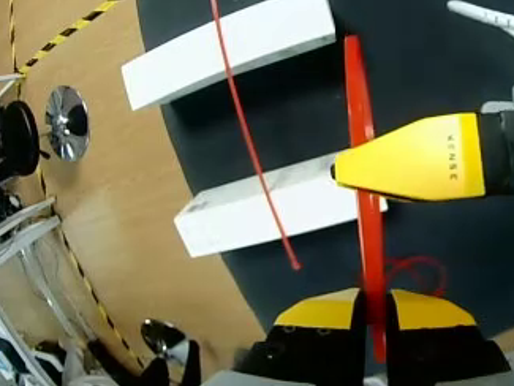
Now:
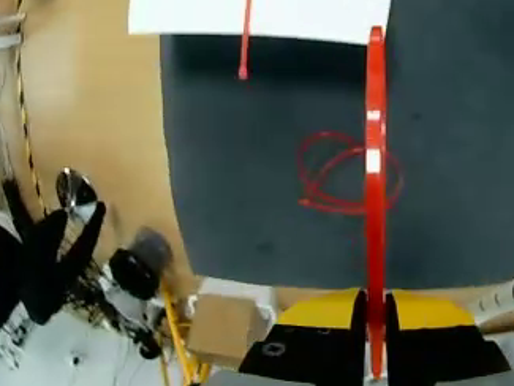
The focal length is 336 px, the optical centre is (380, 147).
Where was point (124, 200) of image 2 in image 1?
[210, 331]
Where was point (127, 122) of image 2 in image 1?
[190, 267]
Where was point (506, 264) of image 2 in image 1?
out of view
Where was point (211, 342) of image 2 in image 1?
out of view
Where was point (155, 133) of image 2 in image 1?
[219, 268]
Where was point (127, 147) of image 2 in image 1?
[198, 287]
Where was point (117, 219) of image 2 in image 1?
[211, 349]
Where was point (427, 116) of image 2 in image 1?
[444, 217]
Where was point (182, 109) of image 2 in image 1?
[252, 280]
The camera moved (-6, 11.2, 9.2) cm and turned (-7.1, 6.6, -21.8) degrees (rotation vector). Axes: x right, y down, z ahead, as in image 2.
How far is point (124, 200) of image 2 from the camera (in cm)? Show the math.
Same point in image 1: (210, 331)
Lens distortion: too large to triangulate
Estimated depth ≈ 127.1 cm
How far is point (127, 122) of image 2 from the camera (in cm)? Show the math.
Same point in image 1: (190, 267)
Lens distortion: too large to triangulate
Estimated depth ≈ 114.0 cm
